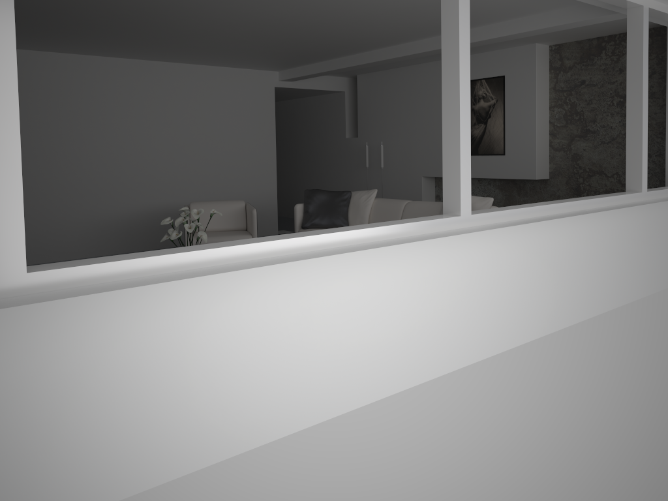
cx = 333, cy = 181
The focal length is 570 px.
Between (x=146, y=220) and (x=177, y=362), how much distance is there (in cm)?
569

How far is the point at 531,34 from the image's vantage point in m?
5.62

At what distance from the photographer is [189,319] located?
2.24 metres

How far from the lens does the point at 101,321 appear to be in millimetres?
2027

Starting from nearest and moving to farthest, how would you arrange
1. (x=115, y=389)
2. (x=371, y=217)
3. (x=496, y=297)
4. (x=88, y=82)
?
(x=115, y=389) → (x=496, y=297) → (x=371, y=217) → (x=88, y=82)

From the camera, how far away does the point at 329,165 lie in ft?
33.0

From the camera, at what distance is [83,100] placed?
7.05 m

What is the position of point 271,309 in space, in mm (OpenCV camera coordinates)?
(-271, 550, 2470)

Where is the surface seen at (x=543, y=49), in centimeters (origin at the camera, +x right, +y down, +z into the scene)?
(254, -160, 695)

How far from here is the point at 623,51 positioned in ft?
20.8

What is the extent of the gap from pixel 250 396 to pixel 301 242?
2.47 ft

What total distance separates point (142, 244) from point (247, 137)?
2148mm

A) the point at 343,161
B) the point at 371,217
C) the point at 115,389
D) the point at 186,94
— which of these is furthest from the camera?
the point at 343,161

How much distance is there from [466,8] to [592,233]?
7.41ft

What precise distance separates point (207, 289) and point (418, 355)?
1.33 m

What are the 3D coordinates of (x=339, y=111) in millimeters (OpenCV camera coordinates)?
(94, -1198, 9785)

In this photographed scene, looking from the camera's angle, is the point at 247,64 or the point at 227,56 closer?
the point at 227,56

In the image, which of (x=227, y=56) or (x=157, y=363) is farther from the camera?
(x=227, y=56)

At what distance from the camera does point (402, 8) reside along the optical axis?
507 centimetres

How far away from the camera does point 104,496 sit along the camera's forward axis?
205 centimetres

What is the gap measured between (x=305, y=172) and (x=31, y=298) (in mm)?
9105

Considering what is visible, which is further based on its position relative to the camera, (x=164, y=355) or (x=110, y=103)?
(x=110, y=103)

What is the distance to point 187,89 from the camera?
25.9 ft
